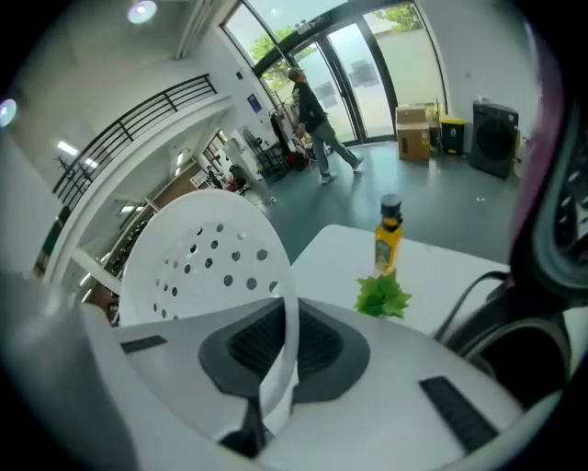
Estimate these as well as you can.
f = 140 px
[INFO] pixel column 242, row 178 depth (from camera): 16 feet
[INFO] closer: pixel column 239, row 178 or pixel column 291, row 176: pixel column 291, row 176
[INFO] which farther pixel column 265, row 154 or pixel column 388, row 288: pixel column 265, row 154
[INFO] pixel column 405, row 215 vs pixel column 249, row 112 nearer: pixel column 405, row 215
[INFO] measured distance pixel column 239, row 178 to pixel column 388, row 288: 18 feet
